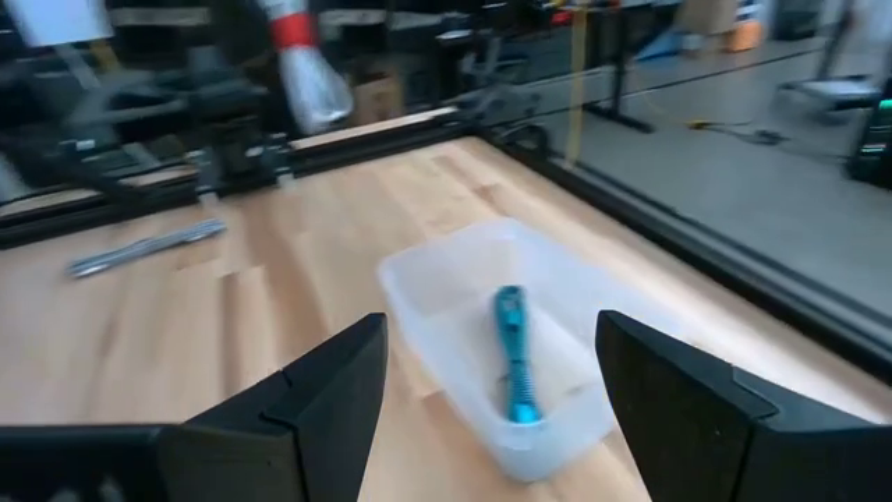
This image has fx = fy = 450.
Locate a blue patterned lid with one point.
not visible
how much to nudge the hand left or right for the box seen at (417, 279)
In cm, please. Round it. Spell it out.
left: four centimetres
